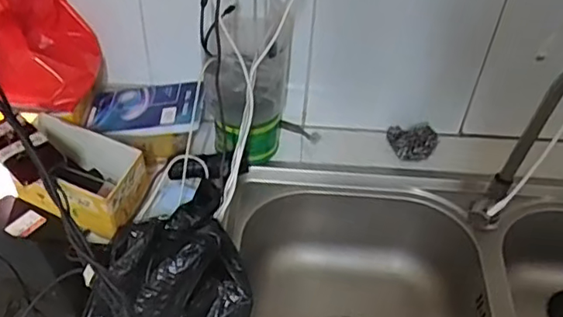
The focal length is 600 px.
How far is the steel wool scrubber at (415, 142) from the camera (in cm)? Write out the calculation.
Edge pixels: (386, 139), (438, 139)
True size ≈ 7.9 cm
Apparent size = 438 - 386 = 52 px
Distance = focal length * true size / apparent size = 600 * 7.9 / 52 = 91.2 cm
